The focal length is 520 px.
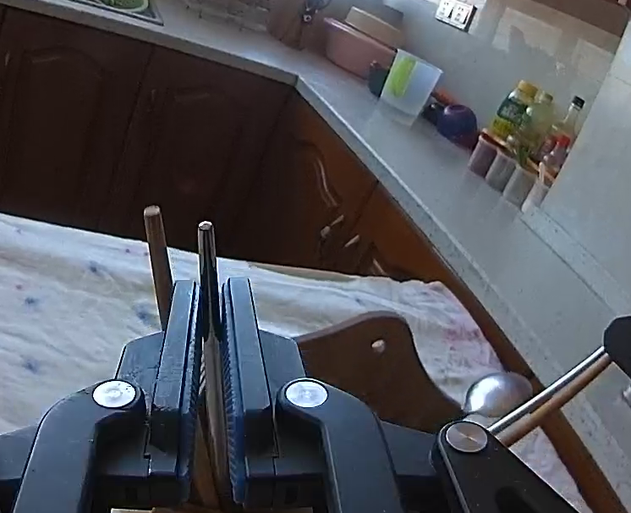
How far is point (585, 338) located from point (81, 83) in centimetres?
111.4

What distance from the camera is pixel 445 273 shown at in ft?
2.419

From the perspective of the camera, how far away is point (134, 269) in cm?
44.7

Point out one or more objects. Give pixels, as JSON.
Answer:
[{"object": "thin dark stick", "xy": [205, 283]}, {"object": "polished metal spoon", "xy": [496, 393]}]

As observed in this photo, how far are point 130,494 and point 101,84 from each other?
3.872 ft

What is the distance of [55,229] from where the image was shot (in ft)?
1.439

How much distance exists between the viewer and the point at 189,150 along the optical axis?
124.9 centimetres

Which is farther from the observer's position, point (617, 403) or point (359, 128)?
point (359, 128)

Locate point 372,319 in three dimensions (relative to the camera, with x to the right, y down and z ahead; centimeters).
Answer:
(2.5, 2.7, 22.3)

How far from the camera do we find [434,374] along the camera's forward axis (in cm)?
53.3

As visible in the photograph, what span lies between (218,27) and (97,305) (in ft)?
3.865

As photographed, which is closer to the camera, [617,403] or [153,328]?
[153,328]

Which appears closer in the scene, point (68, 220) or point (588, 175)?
point (588, 175)

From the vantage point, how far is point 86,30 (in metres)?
0.983

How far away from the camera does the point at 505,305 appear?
63.1 centimetres

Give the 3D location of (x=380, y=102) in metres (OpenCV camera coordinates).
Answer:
(0.183, -0.404, 1.363)

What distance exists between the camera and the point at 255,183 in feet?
4.411

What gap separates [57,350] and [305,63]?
1219mm
